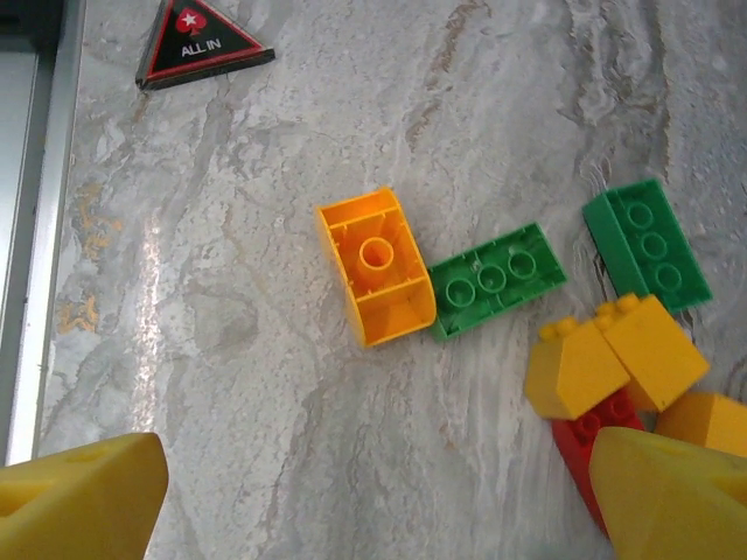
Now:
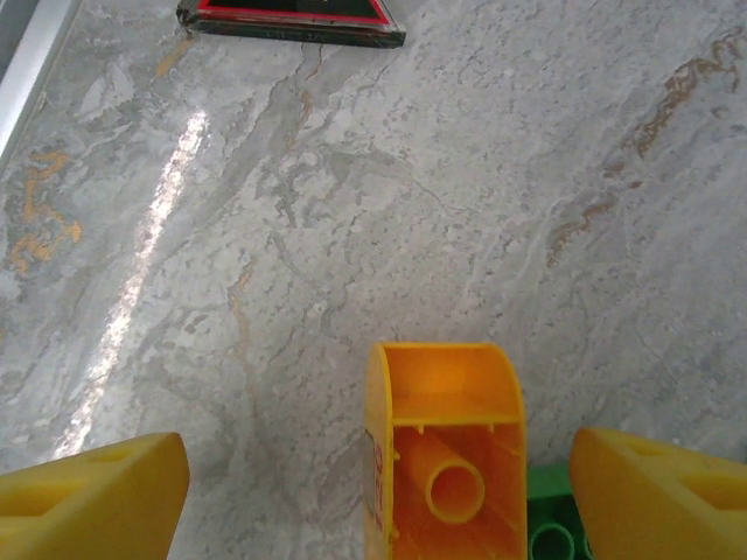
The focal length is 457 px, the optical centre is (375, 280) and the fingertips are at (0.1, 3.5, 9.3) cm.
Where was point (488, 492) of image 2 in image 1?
[395, 249]
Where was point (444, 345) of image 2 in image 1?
[352, 198]
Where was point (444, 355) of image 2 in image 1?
[355, 203]
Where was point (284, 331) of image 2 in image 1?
[263, 240]
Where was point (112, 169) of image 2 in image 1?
[127, 183]
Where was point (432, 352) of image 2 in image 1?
[348, 206]
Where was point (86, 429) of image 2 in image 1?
[165, 333]
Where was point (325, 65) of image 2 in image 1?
[233, 85]
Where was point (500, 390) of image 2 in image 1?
[387, 203]
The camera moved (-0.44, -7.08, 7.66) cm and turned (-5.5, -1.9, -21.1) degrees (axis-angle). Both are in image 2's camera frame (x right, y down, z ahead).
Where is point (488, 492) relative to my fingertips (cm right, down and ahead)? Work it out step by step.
Same point in image 1: (395, 249)
Lens distortion: small
Without the rotation = (395, 249) rotated by (5.5, 1.9, 21.1) degrees = (428, 218)
Shift in y = 218 - 492 = -274 px
Pixels from centre = 218 - 280 = -62 px
Depth = (focal length · move down - pixels from centre · move ahead) / shift = (457 · (-7.08) - (-62) · 7.66) / (-274) = (-3235.56 - (-474.92)) / (-274) = -2760.64 / (-274) = 10.1 cm
Right of the camera = (x - centre x) · depth / focal length = (488 - 375) · 10.1 / 457 = 2.5 cm
Down from the camera = (y - centre y) · depth / focal length = (492 - 280) · 10.1 / 457 = 4.7 cm
Offset = (right, down, depth) - fingertips = (2.5, 4.7, 10.1) - (0.1, 3.5, 9.3) = (2.4, 1.2, 0.8) cm
Between the fingers? maybe
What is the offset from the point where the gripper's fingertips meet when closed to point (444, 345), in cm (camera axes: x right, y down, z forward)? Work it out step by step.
Same point in image 1: (352, 198)
Lens distortion: small
Without the rotation = (352, 198) rotated by (5.5, 1.9, 21.1) degrees = (406, 153)
Shift in y = 153 - 345 = -192 px
Pixels from centre = 153 - 280 = -127 px
Depth = (focal length · move down - pixels from centre · move ahead) / shift = (457 · (-7.08) - (-127) · 7.66) / (-192) = (-3235.56 - (-972.82)) / (-192) = -2262.74 / (-192) = 11.8 cm
Right of the camera = (x - centre x) · depth / focal length = (444 - 375) · 11.8 / 457 = 1.8 cm
Down from the camera = (y - centre y) · depth / focal length = (345 - 280) · 11.8 / 457 = 1.7 cm
Offset = (right, down, depth) - fingertips = (1.8, 1.7, 11.8) - (0.1, 3.5, 9.3) = (1.7, -1.8, 2.5) cm
Between the fingers? no
